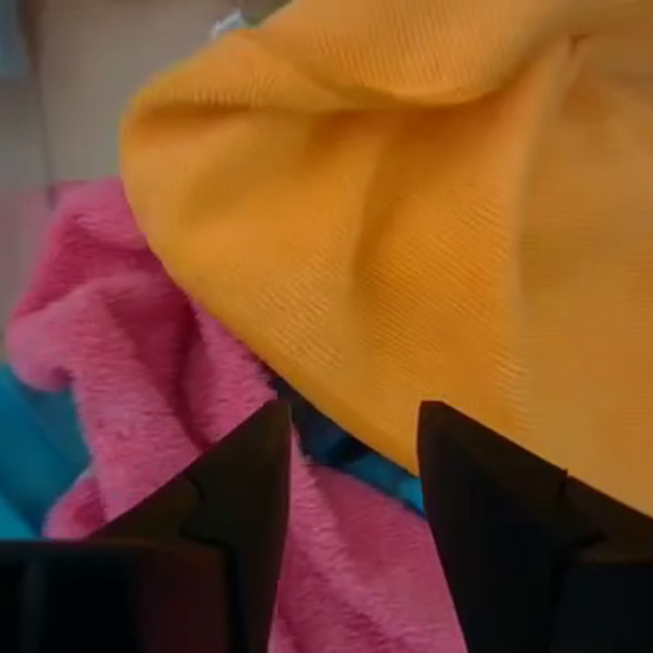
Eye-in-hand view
With respect to the fingers, the blue microfiber towel at pixel x=13, y=454 is located on the left.
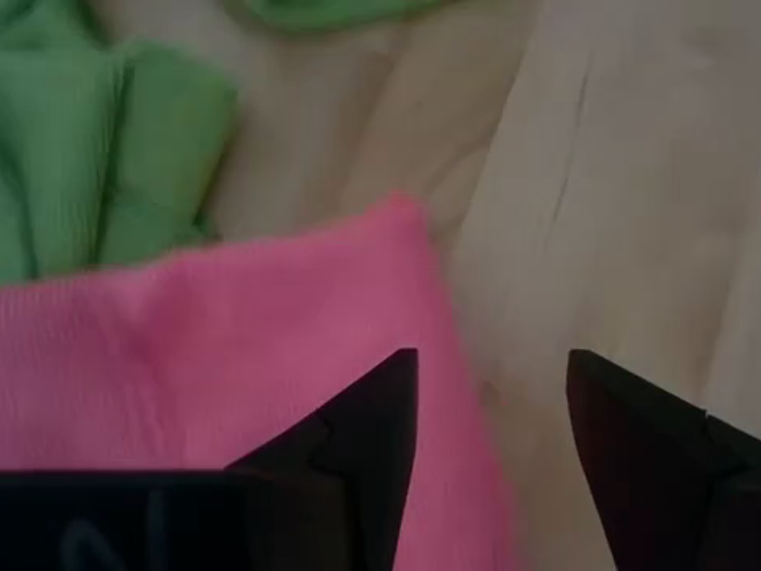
With respect to the fingers, the pink towel at pixel x=143, y=367 is located on the left.
